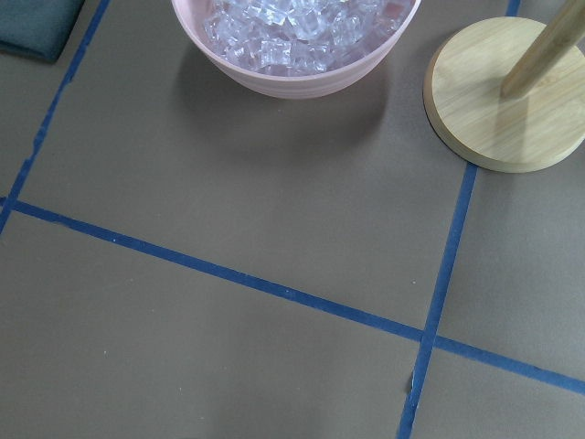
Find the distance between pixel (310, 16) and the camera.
355 millimeters
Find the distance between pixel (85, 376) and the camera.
360 millimeters
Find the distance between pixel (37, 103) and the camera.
420 millimeters
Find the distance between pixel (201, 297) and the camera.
368 millimeters
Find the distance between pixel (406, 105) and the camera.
394 millimeters
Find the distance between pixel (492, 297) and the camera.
352 millimeters
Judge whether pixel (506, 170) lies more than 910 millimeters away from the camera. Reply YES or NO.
NO
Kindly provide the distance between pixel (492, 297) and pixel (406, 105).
186 millimeters
